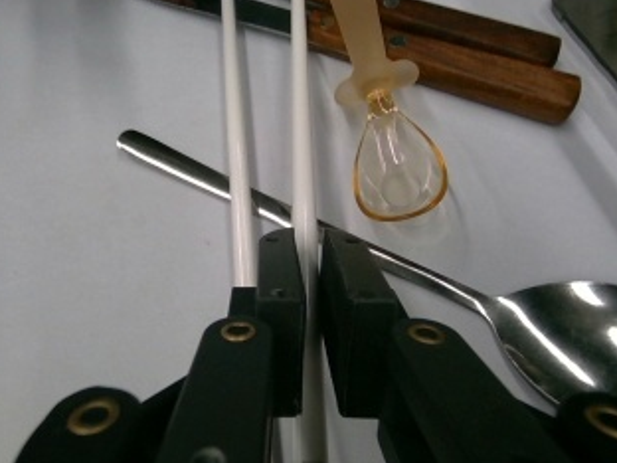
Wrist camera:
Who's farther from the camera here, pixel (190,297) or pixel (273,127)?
pixel (273,127)
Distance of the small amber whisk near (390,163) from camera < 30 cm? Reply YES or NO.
YES
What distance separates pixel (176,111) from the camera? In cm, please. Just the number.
15.6
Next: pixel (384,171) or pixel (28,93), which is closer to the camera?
pixel (384,171)
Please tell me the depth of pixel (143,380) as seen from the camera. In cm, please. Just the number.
11.5
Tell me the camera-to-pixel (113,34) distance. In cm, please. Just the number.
17.4
